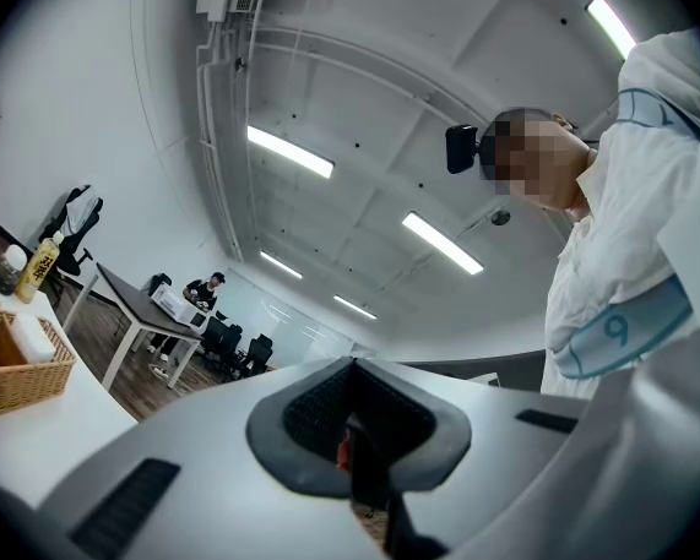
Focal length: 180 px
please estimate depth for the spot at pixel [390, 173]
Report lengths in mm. 2362
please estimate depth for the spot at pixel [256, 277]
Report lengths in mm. 5247
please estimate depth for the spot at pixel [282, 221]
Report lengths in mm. 4335
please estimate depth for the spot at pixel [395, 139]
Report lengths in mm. 1931
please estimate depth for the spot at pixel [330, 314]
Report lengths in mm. 5658
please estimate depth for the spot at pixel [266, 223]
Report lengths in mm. 4678
